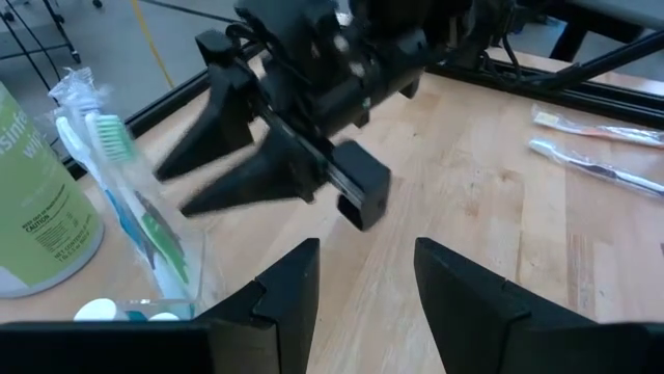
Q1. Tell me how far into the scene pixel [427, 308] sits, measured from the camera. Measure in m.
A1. 0.095

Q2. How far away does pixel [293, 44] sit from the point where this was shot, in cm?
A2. 16.7

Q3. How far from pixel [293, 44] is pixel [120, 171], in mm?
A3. 132

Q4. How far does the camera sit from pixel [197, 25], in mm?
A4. 2873

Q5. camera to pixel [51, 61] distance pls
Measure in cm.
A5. 224.4

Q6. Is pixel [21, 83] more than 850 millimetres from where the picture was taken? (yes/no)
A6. Yes

